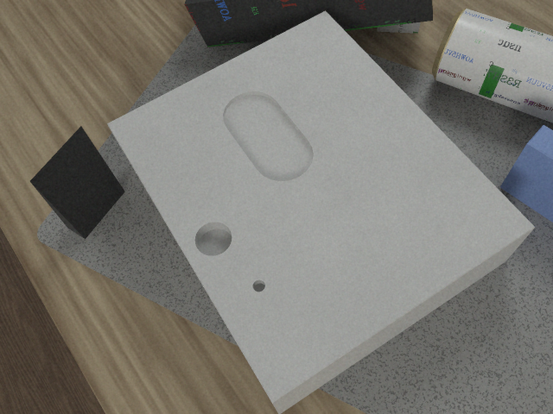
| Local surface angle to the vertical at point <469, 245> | 90° |
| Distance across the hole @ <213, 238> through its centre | 21 millimeters |
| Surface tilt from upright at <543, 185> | 0° |
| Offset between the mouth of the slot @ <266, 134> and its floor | 4 millimeters |
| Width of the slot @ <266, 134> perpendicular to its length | 37 millimeters |
